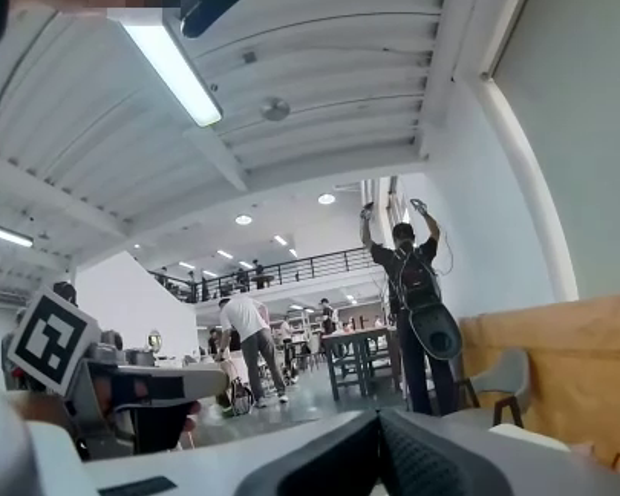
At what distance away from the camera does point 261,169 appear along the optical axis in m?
2.617

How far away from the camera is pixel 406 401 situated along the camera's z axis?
5.592 ft

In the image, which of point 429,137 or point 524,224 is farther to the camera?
point 429,137

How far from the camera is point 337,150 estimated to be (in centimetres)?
246.1

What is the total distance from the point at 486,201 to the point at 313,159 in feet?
5.791

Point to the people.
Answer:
(254, 331)

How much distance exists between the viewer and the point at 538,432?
581 millimetres

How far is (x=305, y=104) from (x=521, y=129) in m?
1.608

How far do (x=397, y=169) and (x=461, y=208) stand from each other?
3.001 ft

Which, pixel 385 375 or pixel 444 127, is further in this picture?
pixel 385 375

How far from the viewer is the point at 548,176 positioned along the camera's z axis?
807mm

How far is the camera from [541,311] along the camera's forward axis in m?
0.721

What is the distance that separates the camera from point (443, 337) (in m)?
1.353

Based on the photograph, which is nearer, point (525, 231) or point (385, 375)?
point (525, 231)

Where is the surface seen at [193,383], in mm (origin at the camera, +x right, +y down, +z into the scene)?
(-98, 100, 163)

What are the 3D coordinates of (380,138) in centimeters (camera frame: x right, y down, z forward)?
(66.6, -115.3, 228.3)

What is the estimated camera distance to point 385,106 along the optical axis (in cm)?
190.0

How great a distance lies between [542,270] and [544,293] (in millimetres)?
119
